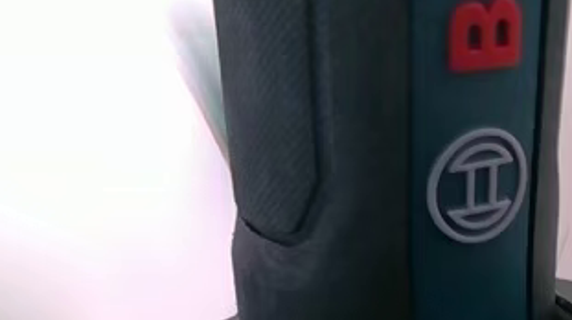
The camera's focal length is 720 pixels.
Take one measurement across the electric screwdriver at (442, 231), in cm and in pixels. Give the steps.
True size ≈ 3.2 cm
Edge pixels: (236, 231), (556, 231)
Size in the image = 556 - 236 = 320 px
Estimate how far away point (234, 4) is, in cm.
6.3
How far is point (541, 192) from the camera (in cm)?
6.8
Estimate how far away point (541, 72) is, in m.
0.06
